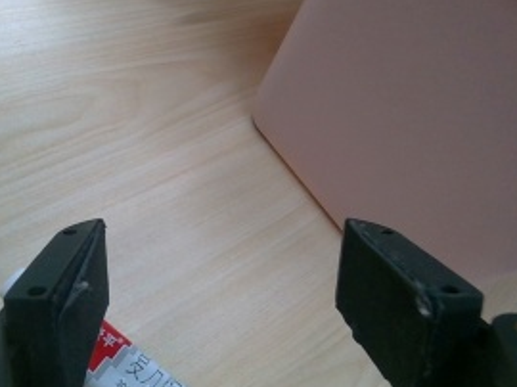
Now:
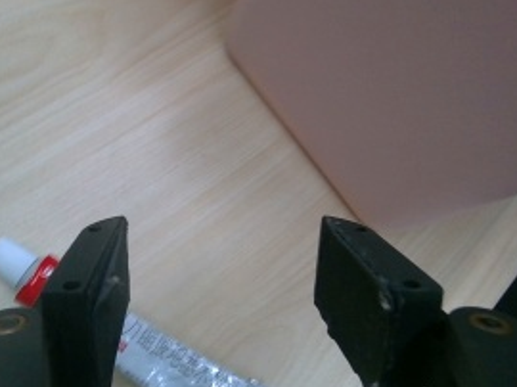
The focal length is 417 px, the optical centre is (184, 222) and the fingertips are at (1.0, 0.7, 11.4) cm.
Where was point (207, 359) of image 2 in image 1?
out of view
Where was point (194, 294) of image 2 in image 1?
[218, 350]
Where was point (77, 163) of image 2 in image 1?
[105, 209]
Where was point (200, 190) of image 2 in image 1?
[225, 246]
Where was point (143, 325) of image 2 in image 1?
[164, 374]
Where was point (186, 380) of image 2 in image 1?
out of view
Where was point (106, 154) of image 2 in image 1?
[134, 203]
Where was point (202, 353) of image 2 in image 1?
out of view
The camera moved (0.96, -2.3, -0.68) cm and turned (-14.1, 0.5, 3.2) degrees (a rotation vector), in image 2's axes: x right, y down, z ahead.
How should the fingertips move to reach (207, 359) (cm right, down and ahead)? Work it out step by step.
Same point in image 1: out of view, so can't triangulate
Depth by eye ≈ 16.7 cm
Right of the camera = (x - centre x) * depth / focal length = (207 - 184) * 16.7 / 417 = 0.9 cm
Down from the camera = (y - centre y) * depth / focal length = (359 - 222) * 16.7 / 417 = 5.5 cm
Offset = (right, down, depth) - fingertips = (0.9, 5.5, 16.7) - (1.0, 0.7, 11.4) = (-0.1, 4.8, 5.3) cm
Would the fingertips close on that exact spot? no
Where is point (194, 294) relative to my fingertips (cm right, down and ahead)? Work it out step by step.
Same point in image 1: (218, 350)
Lens distortion: small
With the camera's turn undone = (218, 350) rotated by (14.1, -0.5, -3.2) degrees = (217, 242)
Disparity in y = 242 - 294 = -52 px
Pixels from centre = 242 - 222 = 20 px
Depth = (focal length * move down - pixels from centre * move ahead) / disparity = (417 * (-2.3) - 20 * (-0.68)) / (-52) = (-959.1 - (-13.6)) / (-52) = -945.5 / (-52) = 18.2 cm
Right of the camera = (x - centre x) * depth / focal length = (194 - 184) * 18.2 / 417 = 0.4 cm
Down from the camera = (y - centre y) * depth / focal length = (294 - 222) * 18.2 / 417 = 3.1 cm
Offset = (right, down, depth) - fingertips = (0.4, 3.1, 18.2) - (1.0, 0.7, 11.4) = (-0.6, 2.4, 6.8) cm
Would the fingertips close on that exact spot? no
